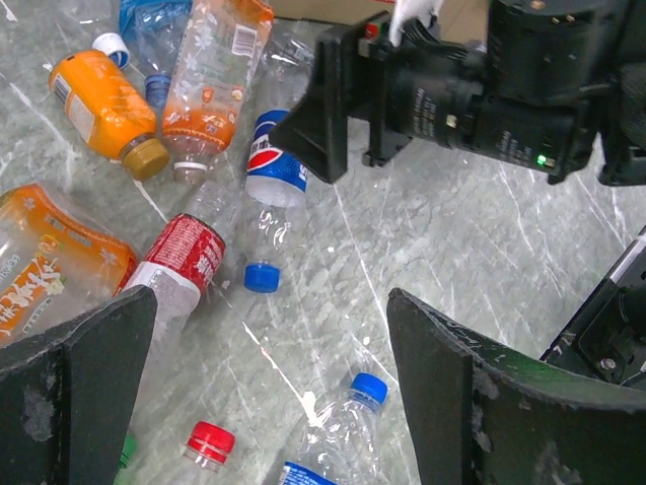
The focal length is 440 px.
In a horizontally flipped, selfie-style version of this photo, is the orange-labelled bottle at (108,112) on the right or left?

Right.

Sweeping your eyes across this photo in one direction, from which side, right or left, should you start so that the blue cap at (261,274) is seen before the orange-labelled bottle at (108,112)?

Right.

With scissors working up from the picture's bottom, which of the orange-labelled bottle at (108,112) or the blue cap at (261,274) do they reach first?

The blue cap.

